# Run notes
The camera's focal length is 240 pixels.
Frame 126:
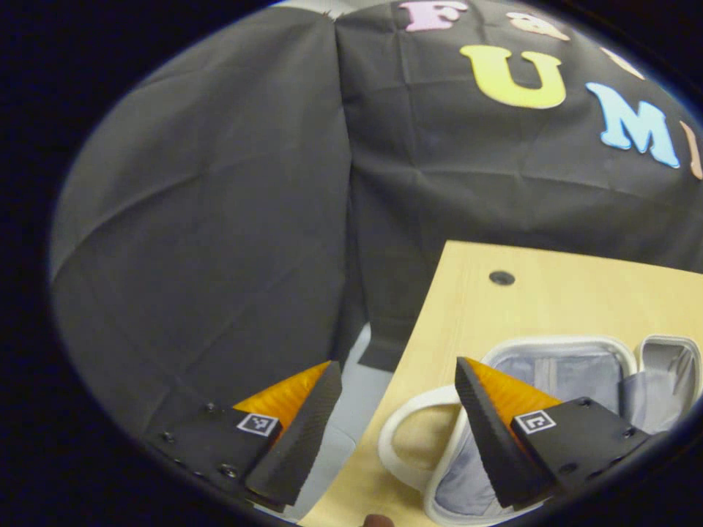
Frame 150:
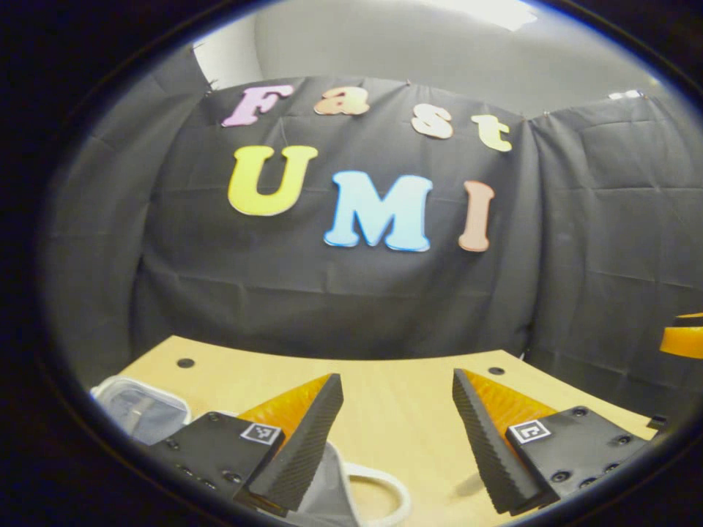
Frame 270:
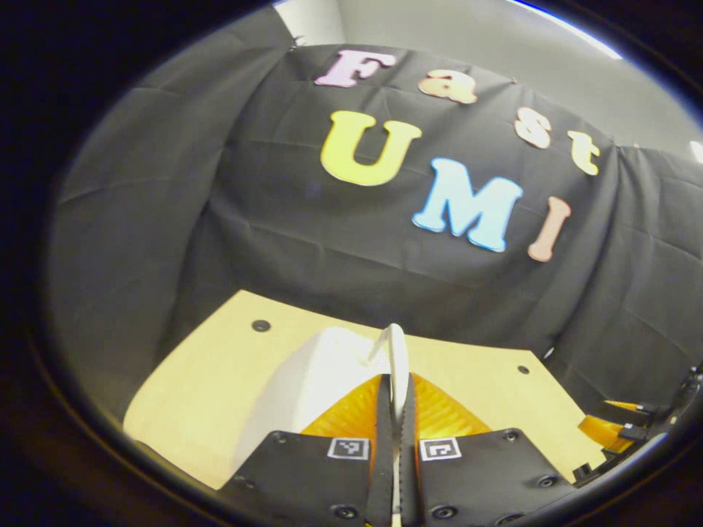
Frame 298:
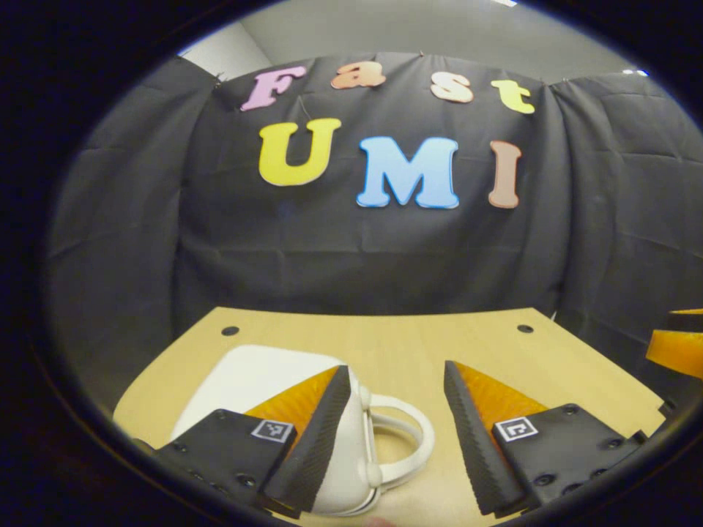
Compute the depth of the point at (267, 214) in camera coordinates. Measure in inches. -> ~35.6 inches.
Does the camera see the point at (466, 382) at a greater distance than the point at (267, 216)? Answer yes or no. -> No.
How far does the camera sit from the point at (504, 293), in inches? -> ~30.8 inches.
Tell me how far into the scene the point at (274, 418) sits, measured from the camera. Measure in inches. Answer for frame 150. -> ~2.8 inches.
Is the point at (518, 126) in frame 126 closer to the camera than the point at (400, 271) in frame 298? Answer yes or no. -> Yes.
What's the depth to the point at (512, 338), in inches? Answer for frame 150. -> ~28.2 inches.
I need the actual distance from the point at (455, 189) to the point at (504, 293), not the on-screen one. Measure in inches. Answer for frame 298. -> ~20.1 inches.
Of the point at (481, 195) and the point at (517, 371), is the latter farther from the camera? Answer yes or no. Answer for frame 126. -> No.
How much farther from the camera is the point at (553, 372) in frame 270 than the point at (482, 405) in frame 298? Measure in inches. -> 22.4 inches.
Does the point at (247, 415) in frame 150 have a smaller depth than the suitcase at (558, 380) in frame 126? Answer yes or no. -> Yes.
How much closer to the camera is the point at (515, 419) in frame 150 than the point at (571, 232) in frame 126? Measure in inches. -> 18.7 inches.
